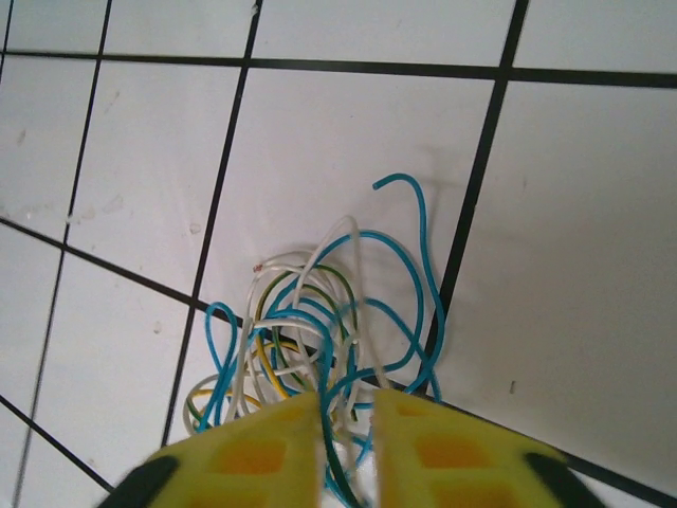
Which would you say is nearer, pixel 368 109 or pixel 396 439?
pixel 396 439

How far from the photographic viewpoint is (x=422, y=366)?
0.128 meters

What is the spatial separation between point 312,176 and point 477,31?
6.9 cm

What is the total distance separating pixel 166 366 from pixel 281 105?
120mm

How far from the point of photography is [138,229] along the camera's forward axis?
7.58 inches

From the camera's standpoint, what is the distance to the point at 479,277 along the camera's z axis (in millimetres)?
122

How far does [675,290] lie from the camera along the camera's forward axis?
101 millimetres

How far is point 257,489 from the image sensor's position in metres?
0.057

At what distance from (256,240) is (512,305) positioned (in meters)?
0.093

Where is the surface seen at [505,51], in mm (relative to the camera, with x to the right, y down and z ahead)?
(49, -60, 121)

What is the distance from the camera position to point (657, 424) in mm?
101

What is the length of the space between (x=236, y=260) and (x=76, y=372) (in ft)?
0.388

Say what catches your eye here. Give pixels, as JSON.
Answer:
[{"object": "cables", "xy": [309, 323]}]

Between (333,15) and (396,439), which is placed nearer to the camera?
(396,439)

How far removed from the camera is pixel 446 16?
129 mm

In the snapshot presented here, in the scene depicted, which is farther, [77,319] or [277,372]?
[77,319]

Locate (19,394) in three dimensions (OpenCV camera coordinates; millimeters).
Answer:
(-180, 77, 234)

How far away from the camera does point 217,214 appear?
0.170 m
